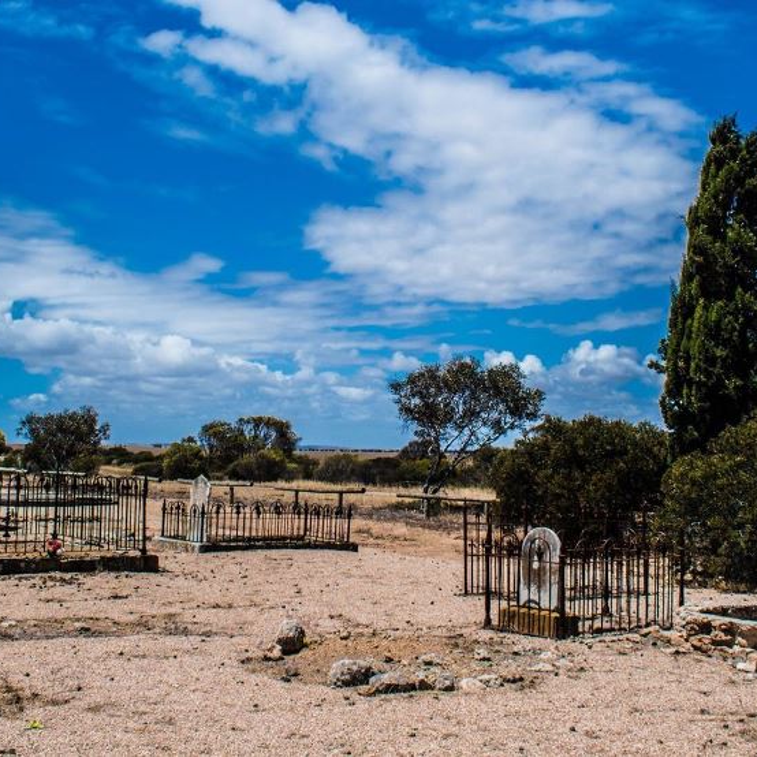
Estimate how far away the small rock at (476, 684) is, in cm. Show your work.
Edge pixels: (457, 688), (501, 681)
Actual size ≈ 37.9 cm
Apparent size = √((501 - 457)² + (688 - 681)²) = 45 px
Focal length ≈ 980 px
Depth = focal length × actual size / apparent size = 980 × 37.9 / 45 = 825.4 cm
